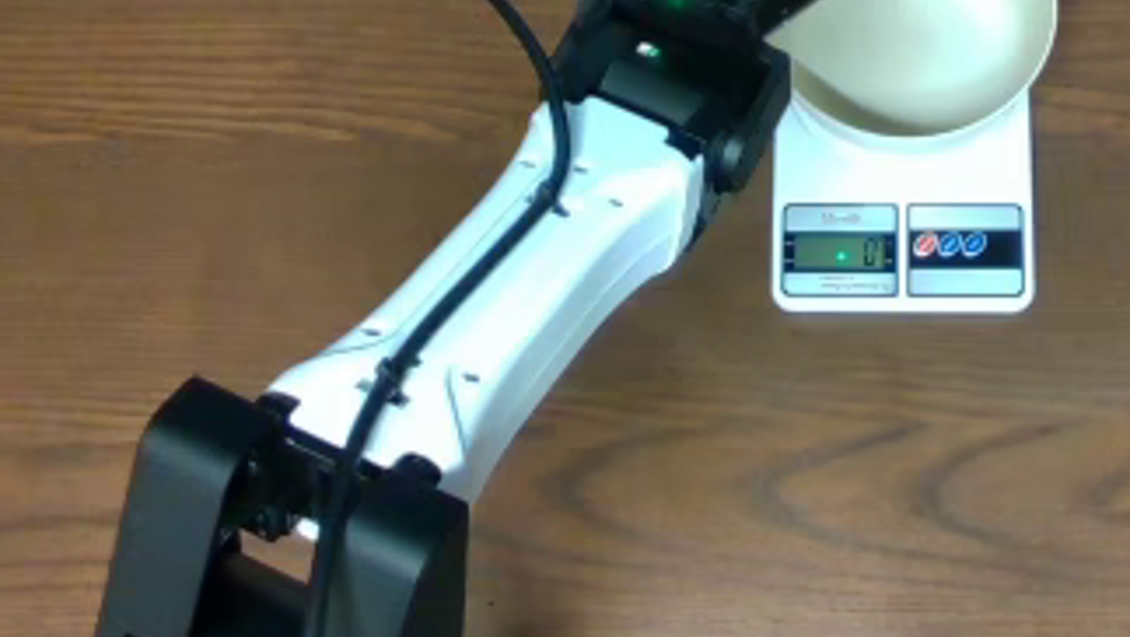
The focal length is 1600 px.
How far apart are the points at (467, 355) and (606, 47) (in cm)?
15.9
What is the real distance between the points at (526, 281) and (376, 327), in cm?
5.0
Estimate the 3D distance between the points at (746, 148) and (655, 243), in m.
0.054
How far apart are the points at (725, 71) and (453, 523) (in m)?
0.227
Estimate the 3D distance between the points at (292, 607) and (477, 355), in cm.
9.2
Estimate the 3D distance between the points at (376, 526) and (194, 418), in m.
0.062
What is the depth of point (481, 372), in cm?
47.9
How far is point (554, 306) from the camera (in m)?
0.510
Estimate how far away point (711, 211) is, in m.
0.617
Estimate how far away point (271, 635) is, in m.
0.465
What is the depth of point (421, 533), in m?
0.429
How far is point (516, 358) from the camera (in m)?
0.493
